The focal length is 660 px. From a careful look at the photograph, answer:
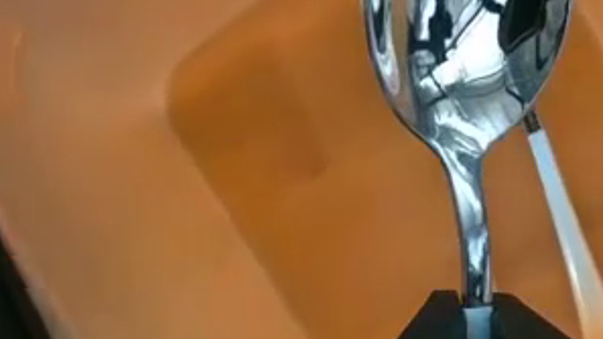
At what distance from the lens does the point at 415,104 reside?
9.7cm

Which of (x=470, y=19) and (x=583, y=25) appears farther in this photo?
(x=583, y=25)

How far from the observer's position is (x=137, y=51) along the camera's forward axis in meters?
0.196

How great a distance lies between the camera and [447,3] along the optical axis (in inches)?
3.67

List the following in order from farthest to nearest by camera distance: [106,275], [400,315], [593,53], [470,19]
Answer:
1. [106,275]
2. [400,315]
3. [593,53]
4. [470,19]

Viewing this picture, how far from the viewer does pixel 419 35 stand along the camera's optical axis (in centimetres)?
9.5

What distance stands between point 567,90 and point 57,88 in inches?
5.63

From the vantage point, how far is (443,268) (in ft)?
0.567

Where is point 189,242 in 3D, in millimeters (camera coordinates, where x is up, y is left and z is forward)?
(-21, 31, 196)

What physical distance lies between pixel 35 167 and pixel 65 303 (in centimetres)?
4.1

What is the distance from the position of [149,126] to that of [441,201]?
0.086m

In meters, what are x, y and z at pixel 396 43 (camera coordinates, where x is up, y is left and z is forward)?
(0.018, -0.014, 0.097)

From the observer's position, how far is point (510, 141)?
0.165m

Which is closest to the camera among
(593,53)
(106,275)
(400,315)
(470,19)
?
(470,19)

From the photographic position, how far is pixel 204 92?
0.629 ft

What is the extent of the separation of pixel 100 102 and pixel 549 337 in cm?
15.5

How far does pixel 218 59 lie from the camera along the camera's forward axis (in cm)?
18.9

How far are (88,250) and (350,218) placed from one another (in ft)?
0.265

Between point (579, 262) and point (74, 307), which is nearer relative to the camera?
point (579, 262)

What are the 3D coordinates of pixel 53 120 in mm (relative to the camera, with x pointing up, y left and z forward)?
(14, 70, 205)

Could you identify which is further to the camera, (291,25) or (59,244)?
(59,244)

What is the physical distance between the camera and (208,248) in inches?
7.65

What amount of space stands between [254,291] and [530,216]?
0.080 meters
